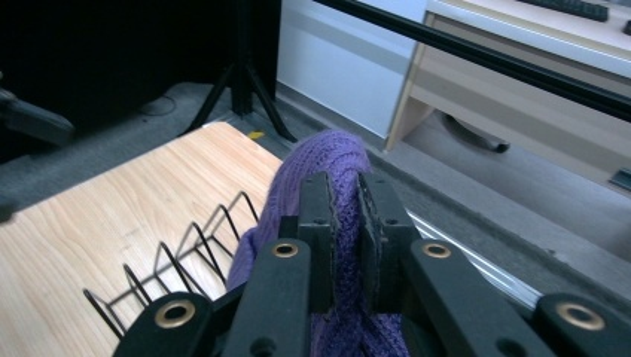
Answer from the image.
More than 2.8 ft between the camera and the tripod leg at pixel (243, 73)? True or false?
true
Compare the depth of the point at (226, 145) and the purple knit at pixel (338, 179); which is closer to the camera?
the purple knit at pixel (338, 179)
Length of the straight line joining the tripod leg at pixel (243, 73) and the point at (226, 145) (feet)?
3.3 ft
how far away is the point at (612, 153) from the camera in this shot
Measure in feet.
3.4 ft
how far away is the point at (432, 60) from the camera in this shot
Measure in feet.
4.2 ft
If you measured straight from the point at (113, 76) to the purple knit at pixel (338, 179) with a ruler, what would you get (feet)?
5.4 ft
